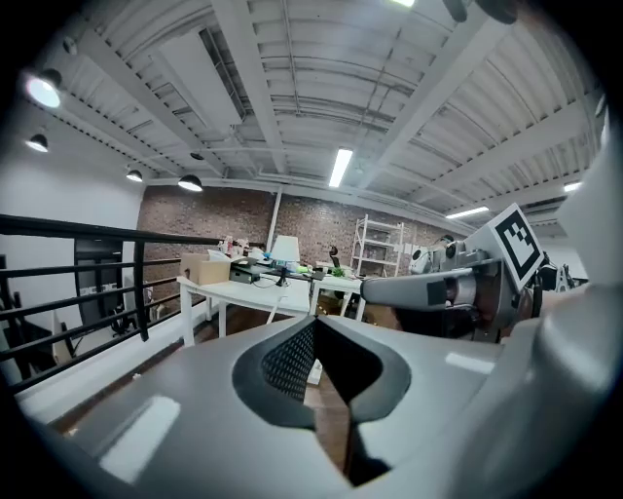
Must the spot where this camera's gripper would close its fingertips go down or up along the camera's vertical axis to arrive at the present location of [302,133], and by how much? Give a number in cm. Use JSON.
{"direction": "up", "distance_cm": 199.3}

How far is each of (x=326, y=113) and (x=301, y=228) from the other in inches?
101.62

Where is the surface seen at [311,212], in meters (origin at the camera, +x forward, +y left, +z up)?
(3.787, 0.050, 0.837)

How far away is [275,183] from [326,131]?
196.5 cm

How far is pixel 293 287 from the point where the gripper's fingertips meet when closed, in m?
0.987

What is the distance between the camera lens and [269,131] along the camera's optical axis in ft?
6.174

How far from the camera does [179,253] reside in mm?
3566

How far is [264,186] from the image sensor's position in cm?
371.9

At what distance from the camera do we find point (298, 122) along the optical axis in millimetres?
1948

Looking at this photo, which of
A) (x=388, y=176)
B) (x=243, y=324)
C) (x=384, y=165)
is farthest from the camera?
(x=388, y=176)

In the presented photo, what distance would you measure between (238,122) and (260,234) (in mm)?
2588

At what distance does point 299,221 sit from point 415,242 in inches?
134.63

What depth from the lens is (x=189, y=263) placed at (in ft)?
2.359

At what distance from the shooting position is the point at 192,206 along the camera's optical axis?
3.647 m

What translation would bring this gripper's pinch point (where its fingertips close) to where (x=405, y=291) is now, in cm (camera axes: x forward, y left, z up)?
(-0.2, -6.9, 1.4)

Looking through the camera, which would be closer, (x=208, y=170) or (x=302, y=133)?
(x=302, y=133)

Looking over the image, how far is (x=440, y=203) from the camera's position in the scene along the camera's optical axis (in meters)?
3.486

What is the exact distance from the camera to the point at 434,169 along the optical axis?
2.307 m

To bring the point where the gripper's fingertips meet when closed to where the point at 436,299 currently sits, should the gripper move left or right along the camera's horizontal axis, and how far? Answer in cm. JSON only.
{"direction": "right", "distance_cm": 9.3}

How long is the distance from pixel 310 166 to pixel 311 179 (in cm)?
39.8

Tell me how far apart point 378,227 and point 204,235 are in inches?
185.80

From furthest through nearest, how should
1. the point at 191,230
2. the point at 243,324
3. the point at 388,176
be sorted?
the point at 191,230 → the point at 388,176 → the point at 243,324

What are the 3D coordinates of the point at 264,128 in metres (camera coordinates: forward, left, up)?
(1.815, 0.731, 1.759)

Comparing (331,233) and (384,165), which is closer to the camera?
(384,165)

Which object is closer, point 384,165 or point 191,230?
point 384,165

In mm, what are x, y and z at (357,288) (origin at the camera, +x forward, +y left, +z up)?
(1430, -456, -448)

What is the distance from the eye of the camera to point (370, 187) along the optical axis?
3.831 metres
